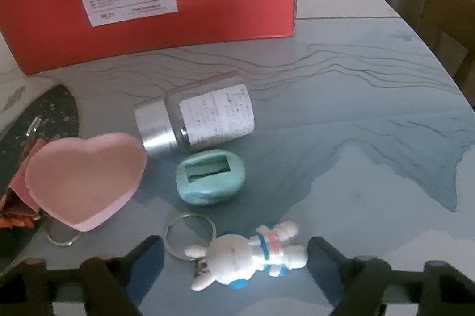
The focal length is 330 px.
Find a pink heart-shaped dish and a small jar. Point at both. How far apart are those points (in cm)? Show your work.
Pink heart-shaped dish: at (81, 181), depth ~ 16.7 cm
Small jar: at (208, 113), depth ~ 17.8 cm
Difference across the image ~ 7.8 cm
Depth difference = 17.8 - 16.7 = 1.1 cm
Straight-line distance = sqrt(difference across the image**2 + depth difference**2) = sqrt(7.8**2 + 1.1**2) = 7.9 cm
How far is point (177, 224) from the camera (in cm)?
17.6
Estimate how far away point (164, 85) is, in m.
0.248
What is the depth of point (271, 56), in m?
0.261
